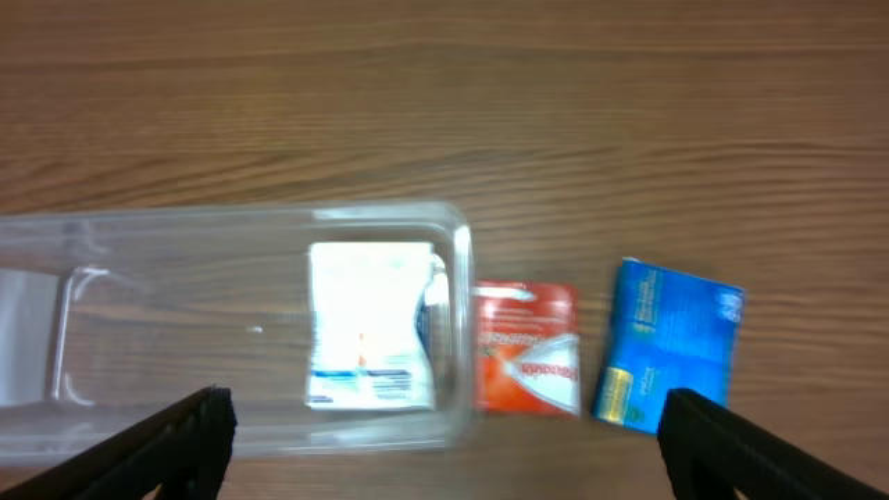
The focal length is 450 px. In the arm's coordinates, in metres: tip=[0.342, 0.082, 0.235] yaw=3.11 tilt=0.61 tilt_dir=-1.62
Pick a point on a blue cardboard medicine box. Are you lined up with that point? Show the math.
Blue cardboard medicine box: at (674, 310)
Spot straight below the gripper: (438, 356)
Offset right in the image ~ 0.163 m
Offset up in the image ~ 0.033 m
Image right, in the arm's axes = (cos(yaw), sin(yaw)) = (cos(3.11), sin(3.11)) = (-1.000, 0.032)
Image up, in the arm's axes = (-sin(yaw), cos(yaw)) = (-0.032, -1.000)
Move = offset right * image right + offset up * image up = 0.163 * (-1.000, 0.032) + 0.033 * (-0.032, -1.000) = (-0.164, -0.028) m
Goal = tip + move = (0.342, 0.082) + (-0.164, -0.028) = (0.178, 0.054) m
Distance to move = sqrt((-0.164)**2 + (-0.028)**2) = 0.166 m
Lined up (within 0.02 m)? 0.166 >= 0.02, so no
